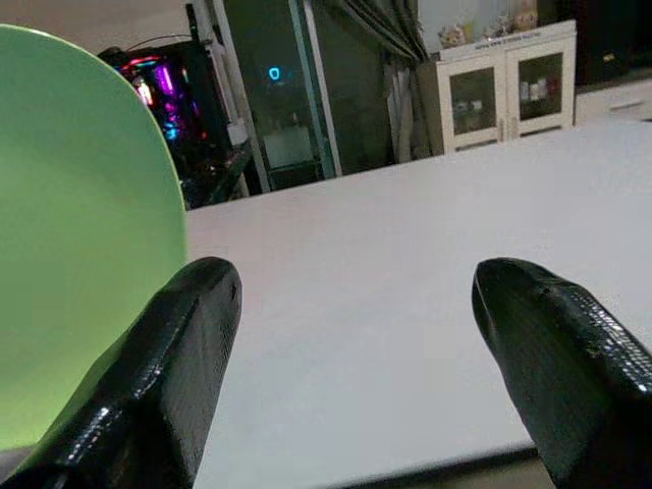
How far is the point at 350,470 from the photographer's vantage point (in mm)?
207

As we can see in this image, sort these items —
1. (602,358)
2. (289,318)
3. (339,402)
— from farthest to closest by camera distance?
1. (289,318)
2. (339,402)
3. (602,358)

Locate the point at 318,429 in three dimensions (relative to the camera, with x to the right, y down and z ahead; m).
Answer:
(-0.004, 0.109, 0.234)

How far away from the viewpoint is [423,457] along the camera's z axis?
205 mm

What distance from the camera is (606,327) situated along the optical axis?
0.07 meters

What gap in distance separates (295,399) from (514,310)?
209mm

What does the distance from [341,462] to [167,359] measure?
18.3 cm

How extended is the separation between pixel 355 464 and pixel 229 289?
159mm

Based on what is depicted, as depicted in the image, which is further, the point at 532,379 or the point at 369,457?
the point at 369,457

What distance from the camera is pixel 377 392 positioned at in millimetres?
251

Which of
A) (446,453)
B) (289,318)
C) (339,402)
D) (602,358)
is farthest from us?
(289,318)

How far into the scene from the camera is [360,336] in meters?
0.31

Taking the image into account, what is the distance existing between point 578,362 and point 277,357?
261 millimetres

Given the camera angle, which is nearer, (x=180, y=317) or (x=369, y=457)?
(x=180, y=317)

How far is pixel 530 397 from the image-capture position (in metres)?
0.08

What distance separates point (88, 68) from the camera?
192 millimetres

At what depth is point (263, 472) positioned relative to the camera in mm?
216

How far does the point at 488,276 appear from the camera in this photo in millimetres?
92

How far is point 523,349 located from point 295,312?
0.29m

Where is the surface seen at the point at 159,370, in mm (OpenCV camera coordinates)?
(-24, 19, 60)

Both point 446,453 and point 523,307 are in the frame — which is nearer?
point 523,307

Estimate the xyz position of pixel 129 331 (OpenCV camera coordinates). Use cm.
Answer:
(-3.2, 1.5, 6.7)

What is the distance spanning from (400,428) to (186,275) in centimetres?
18.2
